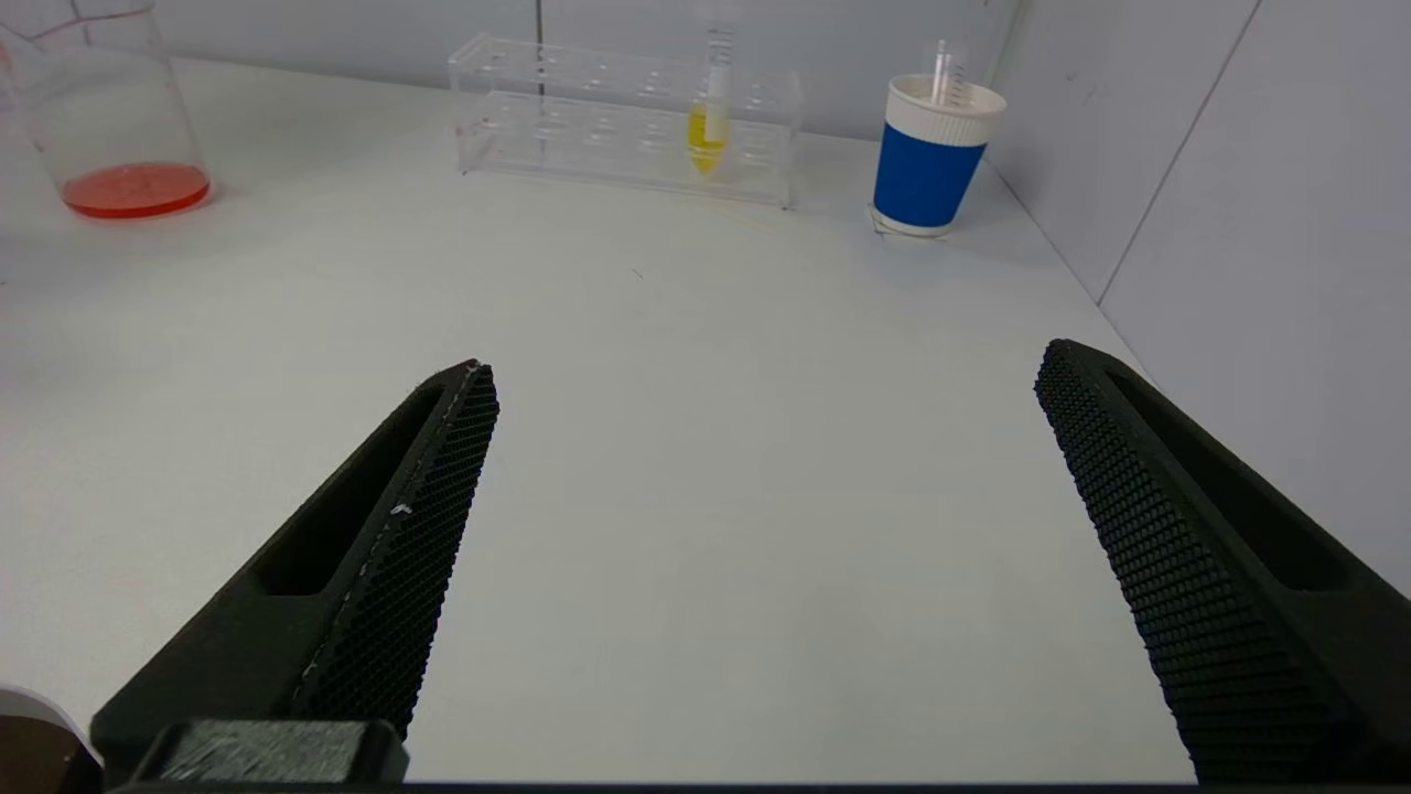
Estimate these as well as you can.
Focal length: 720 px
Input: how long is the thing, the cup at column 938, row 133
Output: about 9 cm
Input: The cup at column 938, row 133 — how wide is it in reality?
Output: about 6 cm
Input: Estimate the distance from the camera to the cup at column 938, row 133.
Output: about 46 cm
